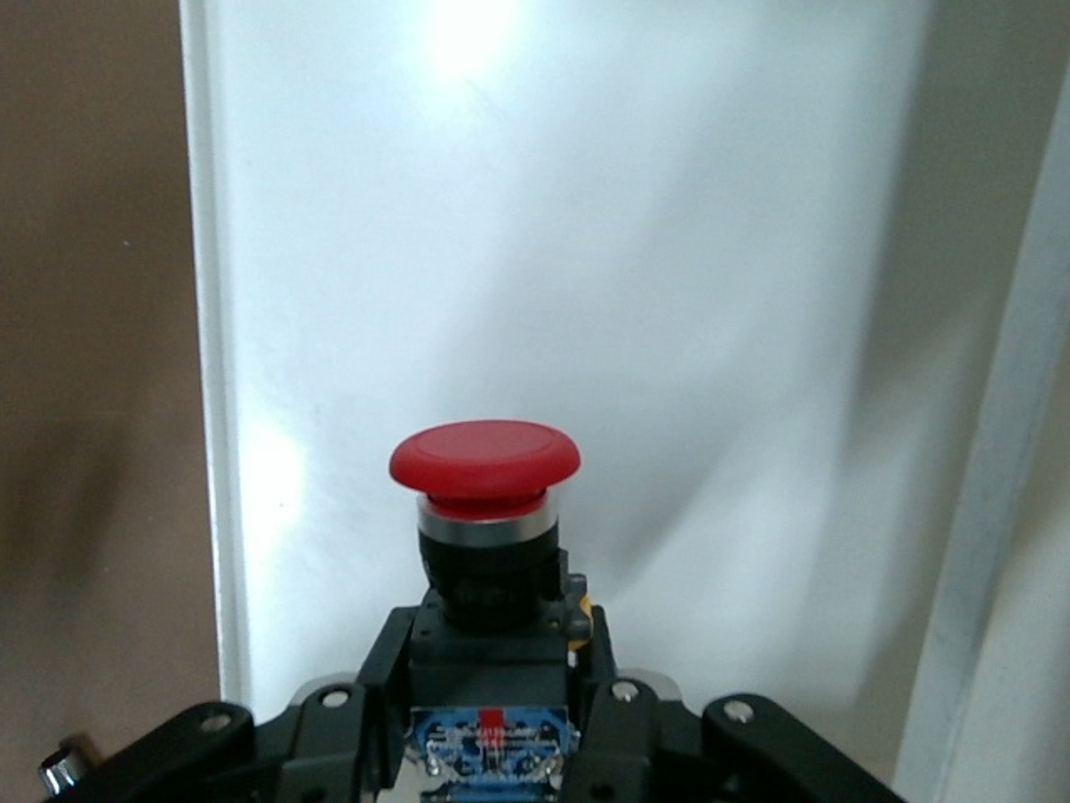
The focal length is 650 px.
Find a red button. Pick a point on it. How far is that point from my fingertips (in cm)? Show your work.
Where the fingertips would meet: pixel (496, 639), depth ≈ 16.4 cm
Red button: pixel (480, 469), depth ≈ 12.8 cm
Forward = object depth - fingertip depth = 12.8 - 16.4 = -3.6 cm
Right of the fingertips ≈ -0.1 cm
Down from the fingertips ≈ -4.7 cm
Total distance = √(forward² + right² + down²) = √((-3.6)² + (-0.1)² + (-4.7)²) = 5.9 cm
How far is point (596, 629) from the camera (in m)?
0.14
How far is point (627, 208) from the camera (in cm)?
17.6
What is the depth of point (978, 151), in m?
0.17
